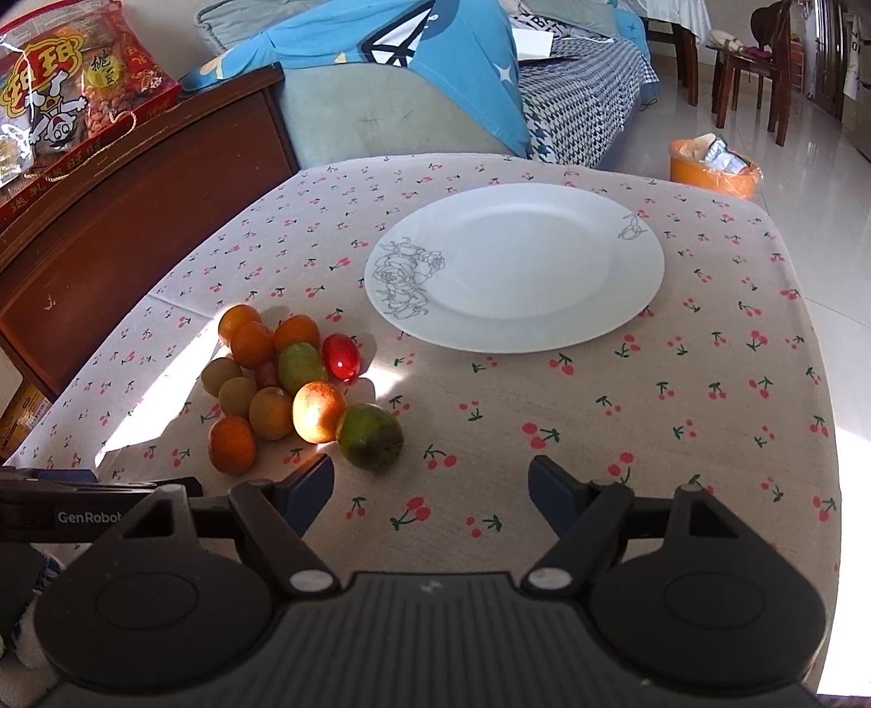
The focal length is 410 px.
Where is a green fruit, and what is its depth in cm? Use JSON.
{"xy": [370, 438], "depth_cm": 17.0}
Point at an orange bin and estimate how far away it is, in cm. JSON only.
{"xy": [691, 173], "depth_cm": 55.7}
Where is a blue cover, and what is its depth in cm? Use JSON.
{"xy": [458, 45], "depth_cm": 30.9}
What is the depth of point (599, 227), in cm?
27.0
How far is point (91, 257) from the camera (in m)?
0.30
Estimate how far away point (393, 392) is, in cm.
21.6
